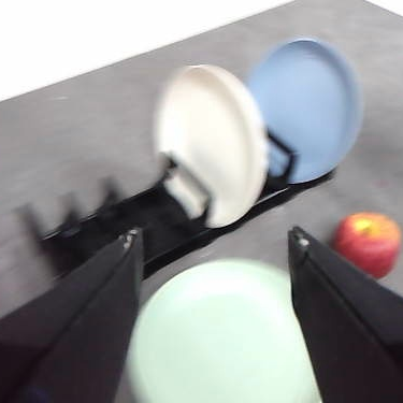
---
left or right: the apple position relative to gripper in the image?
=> right
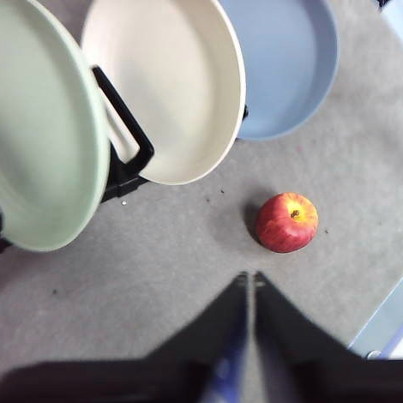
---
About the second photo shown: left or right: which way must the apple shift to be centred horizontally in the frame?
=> left
